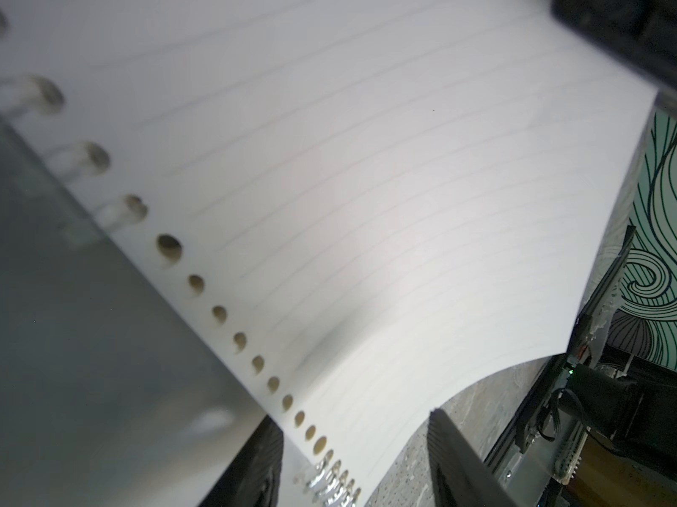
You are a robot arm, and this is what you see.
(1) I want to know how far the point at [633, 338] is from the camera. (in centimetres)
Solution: 55.2 cm
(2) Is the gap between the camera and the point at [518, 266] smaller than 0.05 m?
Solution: no
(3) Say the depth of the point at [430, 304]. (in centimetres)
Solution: 12.4 cm
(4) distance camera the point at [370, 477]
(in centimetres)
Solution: 15.6 cm
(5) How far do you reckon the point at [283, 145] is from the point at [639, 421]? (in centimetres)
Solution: 44.4 cm
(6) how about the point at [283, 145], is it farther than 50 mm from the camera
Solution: yes
